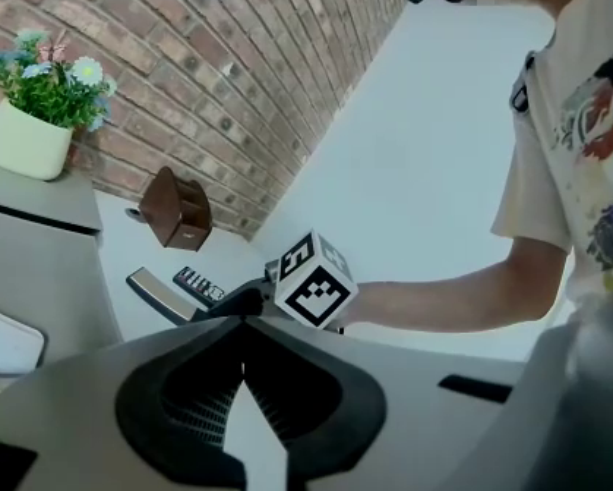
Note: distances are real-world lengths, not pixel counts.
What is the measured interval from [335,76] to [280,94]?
0.994 ft

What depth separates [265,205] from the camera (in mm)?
862

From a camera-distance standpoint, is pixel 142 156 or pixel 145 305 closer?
pixel 145 305

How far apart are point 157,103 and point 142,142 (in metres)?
0.09

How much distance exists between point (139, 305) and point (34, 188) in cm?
20.5

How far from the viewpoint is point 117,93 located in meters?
0.25

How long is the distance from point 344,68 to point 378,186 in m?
0.47

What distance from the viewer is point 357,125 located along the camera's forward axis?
2.769ft

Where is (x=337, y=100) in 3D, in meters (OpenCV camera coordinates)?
(0.153, -0.573, 0.805)

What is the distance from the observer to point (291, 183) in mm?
904

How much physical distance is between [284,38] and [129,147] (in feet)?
1.65

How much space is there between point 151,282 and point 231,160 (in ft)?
1.49

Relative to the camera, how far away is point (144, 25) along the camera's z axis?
0.20 metres

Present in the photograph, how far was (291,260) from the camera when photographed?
255 millimetres

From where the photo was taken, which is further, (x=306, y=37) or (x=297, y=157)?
(x=297, y=157)

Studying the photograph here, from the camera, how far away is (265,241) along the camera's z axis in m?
0.92

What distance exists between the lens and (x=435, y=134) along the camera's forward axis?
0.75m

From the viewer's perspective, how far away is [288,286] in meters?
0.22

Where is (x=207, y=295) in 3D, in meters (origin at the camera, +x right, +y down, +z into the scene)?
(-0.154, 0.084, 0.328)

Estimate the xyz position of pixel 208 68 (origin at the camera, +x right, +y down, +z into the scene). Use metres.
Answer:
(-0.193, -0.391, 0.359)

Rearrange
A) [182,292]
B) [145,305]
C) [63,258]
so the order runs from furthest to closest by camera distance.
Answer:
[182,292] → [145,305] → [63,258]

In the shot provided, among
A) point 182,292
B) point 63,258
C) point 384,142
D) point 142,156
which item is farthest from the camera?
point 384,142

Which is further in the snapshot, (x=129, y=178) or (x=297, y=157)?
(x=297, y=157)
